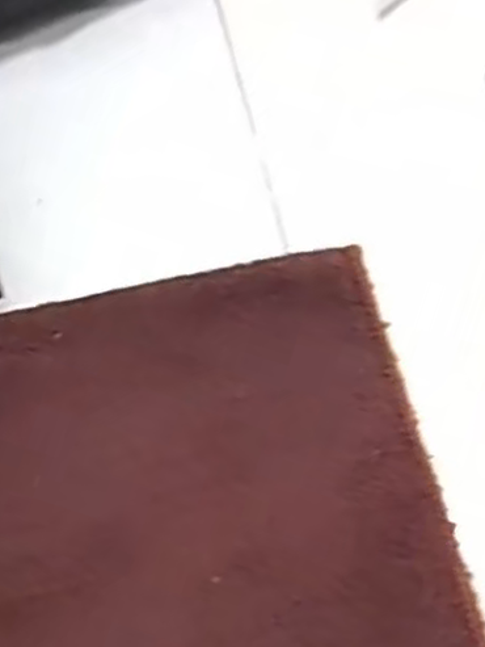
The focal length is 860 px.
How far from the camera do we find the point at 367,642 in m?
0.244

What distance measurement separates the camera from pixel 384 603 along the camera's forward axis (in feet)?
0.820

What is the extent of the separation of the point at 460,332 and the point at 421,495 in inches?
4.06

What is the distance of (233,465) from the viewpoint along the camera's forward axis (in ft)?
0.859

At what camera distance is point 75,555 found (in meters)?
0.248

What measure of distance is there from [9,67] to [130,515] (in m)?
0.181

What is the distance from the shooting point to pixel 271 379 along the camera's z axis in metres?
0.274

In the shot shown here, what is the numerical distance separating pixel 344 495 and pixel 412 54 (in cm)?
17.9

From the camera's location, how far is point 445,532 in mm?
263

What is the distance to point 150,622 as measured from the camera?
0.799 ft

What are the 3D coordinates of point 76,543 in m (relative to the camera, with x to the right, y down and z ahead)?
(-0.049, 0.066, 0.250)

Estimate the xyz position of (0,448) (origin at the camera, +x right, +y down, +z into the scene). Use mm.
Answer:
(-75, 39, 260)

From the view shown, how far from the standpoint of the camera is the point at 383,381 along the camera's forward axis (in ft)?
0.915

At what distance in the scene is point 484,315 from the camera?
352 millimetres

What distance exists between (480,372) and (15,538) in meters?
0.197

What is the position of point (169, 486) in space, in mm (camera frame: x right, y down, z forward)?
(-22, 50, 258)

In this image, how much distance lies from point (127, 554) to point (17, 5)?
20.5 cm
